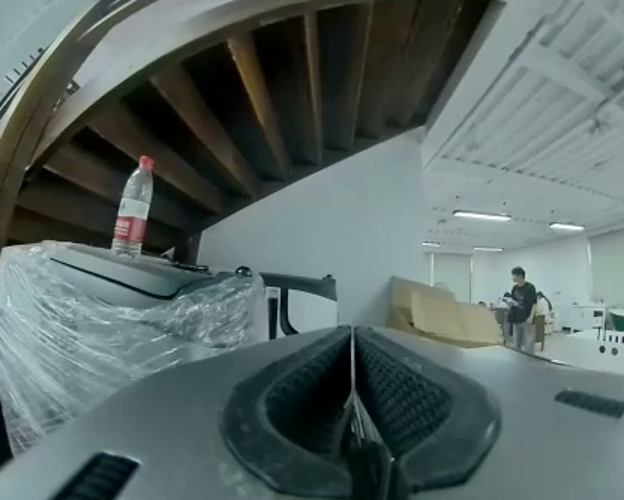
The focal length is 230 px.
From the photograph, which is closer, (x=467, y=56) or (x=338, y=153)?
(x=467, y=56)

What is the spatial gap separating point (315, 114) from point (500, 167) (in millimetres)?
2569

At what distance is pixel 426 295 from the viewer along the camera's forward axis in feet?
3.731

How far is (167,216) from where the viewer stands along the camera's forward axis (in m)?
1.346

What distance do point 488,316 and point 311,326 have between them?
3.163 ft

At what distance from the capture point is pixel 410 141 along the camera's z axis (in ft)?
5.452

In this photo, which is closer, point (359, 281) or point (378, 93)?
point (378, 93)

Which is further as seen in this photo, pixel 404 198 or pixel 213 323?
pixel 404 198

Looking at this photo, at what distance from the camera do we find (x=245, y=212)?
1.675 meters

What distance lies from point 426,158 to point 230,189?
6.023 feet

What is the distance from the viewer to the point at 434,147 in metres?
1.762

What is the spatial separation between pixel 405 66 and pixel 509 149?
1792mm

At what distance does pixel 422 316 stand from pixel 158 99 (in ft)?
4.583

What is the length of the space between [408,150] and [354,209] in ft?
2.338

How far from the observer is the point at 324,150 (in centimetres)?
163.4

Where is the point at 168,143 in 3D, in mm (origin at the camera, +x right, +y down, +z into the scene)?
(-692, -476, 929)

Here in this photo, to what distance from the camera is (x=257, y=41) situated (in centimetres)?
64.8

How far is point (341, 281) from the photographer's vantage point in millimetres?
1631

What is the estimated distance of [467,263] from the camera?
4762 mm

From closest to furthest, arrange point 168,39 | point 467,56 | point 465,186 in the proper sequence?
1. point 168,39
2. point 467,56
3. point 465,186

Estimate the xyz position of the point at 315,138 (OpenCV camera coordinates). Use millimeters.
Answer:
(10, -674, 1279)

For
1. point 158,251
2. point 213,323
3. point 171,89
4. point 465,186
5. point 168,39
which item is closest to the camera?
point 213,323

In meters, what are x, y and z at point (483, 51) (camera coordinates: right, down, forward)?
(0.922, -1.085, 0.739)
